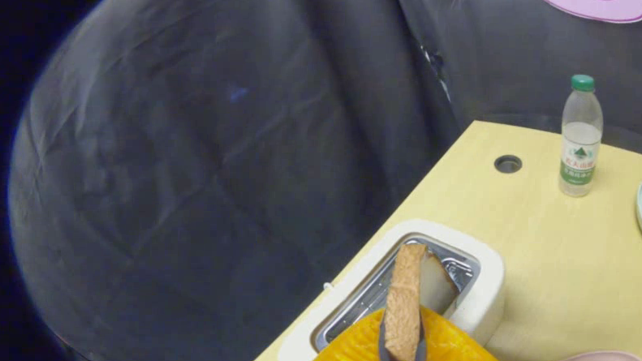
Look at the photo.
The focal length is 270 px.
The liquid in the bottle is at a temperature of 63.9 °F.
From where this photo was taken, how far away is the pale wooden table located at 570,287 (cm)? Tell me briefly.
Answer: 19.6 centimetres, roughly.
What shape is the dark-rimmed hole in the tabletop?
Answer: Round
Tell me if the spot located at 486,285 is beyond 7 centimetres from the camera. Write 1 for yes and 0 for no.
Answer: 1
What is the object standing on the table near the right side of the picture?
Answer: It is a clear plastic bottle with a green cap.
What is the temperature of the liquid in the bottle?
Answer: The liquid in the bottle is at 63.9 °F.
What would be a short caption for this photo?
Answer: Gripper over a white container on a table
